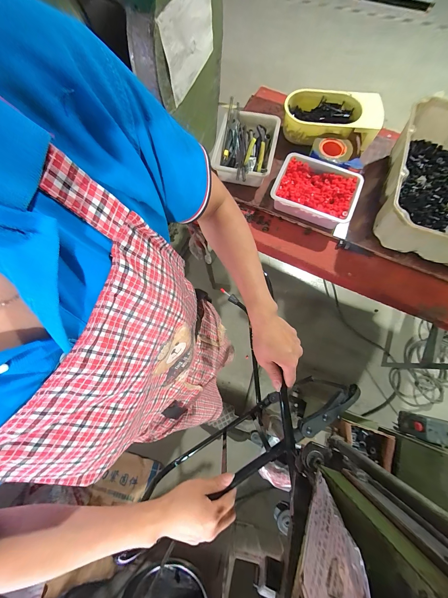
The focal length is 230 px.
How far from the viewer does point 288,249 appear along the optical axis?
2.313ft

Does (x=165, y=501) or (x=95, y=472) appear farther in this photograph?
(x=165, y=501)

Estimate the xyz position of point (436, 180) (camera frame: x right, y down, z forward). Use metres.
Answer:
(0.660, -0.368, 0.714)

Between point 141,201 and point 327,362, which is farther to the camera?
point 327,362

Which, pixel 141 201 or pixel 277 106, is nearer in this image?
pixel 141 201

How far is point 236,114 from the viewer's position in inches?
28.67

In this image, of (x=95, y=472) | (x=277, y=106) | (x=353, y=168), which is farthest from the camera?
(x=277, y=106)

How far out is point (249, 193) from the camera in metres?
0.740

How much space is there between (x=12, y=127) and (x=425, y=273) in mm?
884

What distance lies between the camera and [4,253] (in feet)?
0.397

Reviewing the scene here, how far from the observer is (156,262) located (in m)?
0.222

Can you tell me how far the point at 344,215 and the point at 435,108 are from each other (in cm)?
40.4

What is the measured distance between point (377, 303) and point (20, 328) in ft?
5.330

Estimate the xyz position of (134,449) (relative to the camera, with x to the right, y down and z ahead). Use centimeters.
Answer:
(-47.4, 79.8, 121.8)

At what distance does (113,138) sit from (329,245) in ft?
2.188

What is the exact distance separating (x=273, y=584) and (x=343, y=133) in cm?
96.6

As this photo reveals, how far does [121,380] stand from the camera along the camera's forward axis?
0.208 m

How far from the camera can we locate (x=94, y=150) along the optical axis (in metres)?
0.160

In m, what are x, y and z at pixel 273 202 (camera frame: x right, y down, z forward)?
(0.152, -0.296, 0.709)

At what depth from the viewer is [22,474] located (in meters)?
0.185

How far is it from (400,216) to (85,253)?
2.201 feet

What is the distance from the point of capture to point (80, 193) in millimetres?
155

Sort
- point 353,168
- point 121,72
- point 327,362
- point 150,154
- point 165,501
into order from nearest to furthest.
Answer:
point 121,72, point 150,154, point 165,501, point 353,168, point 327,362
